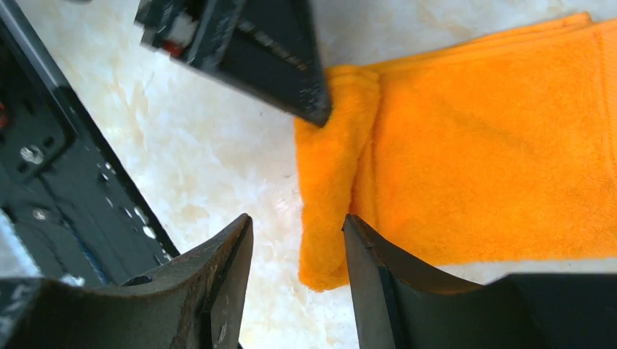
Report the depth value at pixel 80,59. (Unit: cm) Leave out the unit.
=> 25.5
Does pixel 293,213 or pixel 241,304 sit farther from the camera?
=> pixel 293,213
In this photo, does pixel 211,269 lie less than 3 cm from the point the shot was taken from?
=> nope
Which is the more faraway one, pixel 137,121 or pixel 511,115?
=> pixel 137,121
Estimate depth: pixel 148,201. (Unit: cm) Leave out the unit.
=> 25.0
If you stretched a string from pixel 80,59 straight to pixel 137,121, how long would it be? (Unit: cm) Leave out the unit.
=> 7.3
